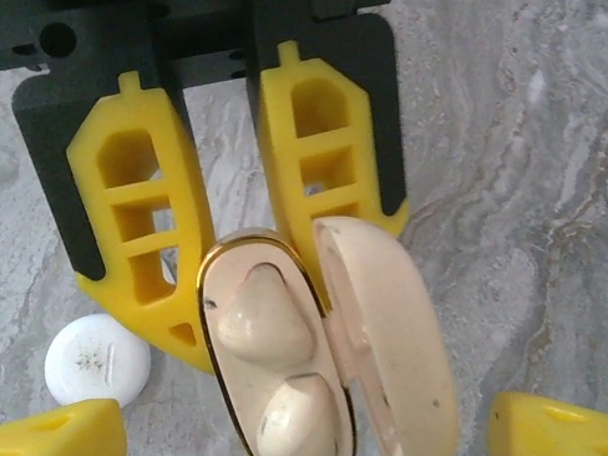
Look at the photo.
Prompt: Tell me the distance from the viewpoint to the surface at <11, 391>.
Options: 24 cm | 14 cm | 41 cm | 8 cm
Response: 24 cm

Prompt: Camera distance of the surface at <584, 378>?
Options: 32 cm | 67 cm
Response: 32 cm

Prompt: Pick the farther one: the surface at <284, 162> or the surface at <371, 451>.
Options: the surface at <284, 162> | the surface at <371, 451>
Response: the surface at <371, 451>

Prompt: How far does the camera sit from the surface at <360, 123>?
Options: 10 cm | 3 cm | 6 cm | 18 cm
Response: 10 cm

